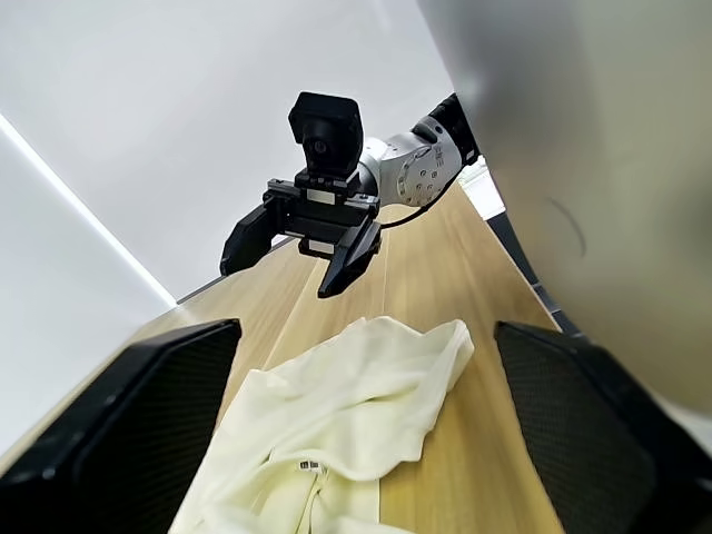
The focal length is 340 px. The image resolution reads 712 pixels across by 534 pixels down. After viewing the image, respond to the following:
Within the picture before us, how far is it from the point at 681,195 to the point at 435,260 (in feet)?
0.928

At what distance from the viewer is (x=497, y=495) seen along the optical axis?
162 millimetres

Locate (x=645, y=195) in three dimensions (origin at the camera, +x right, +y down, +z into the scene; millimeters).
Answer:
(90, -30, 106)

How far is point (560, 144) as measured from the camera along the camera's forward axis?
4.97 inches

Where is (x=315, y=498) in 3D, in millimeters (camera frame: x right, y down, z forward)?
(-27, 124, 201)

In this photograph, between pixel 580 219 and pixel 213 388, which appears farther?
pixel 580 219

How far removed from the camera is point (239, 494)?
222 mm

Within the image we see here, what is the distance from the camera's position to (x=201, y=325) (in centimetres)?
8.5

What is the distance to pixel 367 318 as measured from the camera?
351 mm

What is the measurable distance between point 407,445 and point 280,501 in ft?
0.286

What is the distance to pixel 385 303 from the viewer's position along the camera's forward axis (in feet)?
1.182

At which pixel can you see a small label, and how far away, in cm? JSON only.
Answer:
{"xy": [310, 465], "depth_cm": 21.7}

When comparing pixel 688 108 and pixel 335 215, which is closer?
pixel 688 108

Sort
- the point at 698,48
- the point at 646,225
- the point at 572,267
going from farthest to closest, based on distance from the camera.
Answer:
the point at 572,267 → the point at 646,225 → the point at 698,48

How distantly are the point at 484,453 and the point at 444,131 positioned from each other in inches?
11.38

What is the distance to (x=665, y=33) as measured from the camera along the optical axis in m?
0.082

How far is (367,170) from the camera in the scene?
296mm

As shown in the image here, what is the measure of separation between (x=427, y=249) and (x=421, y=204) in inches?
2.63
